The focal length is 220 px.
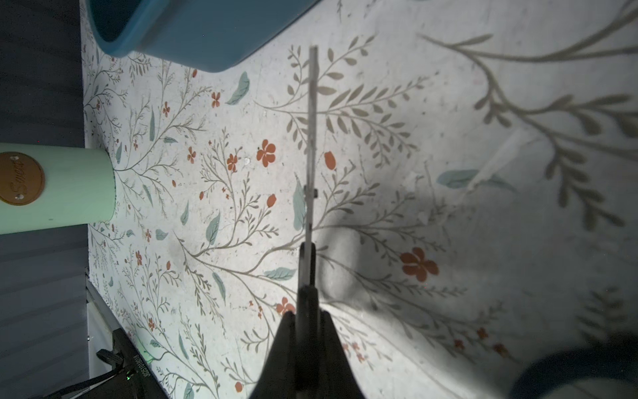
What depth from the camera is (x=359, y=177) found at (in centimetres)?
11.1

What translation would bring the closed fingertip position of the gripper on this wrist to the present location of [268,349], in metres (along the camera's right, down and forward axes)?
(-0.029, 0.049, 0.060)

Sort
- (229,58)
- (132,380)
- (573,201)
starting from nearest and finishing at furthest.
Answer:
(573,201)
(229,58)
(132,380)

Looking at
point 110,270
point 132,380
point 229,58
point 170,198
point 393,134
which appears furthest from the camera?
point 110,270

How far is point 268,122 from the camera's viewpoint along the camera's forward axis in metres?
0.14

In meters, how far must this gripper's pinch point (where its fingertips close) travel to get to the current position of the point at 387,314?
0.04

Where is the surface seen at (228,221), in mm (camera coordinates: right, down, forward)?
(-62, 19, 173)

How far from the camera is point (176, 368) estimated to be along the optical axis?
0.24 metres

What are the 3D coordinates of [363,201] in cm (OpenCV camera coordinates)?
(2.7, 0.3, 11.1)

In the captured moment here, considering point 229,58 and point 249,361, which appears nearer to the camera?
point 229,58

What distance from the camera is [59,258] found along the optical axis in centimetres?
43.6

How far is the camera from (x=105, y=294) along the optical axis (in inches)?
14.76

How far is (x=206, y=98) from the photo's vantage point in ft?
0.59

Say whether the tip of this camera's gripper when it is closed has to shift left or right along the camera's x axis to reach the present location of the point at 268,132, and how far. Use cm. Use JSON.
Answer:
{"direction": "left", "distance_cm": 2.7}

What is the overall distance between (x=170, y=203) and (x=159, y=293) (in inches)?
4.12

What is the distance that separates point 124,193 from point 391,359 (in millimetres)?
351

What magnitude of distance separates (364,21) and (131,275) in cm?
37.8

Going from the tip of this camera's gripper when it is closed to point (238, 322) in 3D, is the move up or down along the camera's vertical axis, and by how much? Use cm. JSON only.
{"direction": "down", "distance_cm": 4.1}

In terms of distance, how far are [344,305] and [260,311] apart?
70 mm

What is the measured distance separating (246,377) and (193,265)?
3.87 inches

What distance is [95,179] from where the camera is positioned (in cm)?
30.1

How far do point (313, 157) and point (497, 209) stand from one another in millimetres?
81

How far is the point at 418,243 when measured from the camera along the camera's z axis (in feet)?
0.32

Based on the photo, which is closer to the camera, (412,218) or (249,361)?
(412,218)

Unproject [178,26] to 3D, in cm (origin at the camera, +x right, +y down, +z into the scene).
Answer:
(-5.9, -7.1, 10.1)

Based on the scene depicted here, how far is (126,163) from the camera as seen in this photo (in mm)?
289
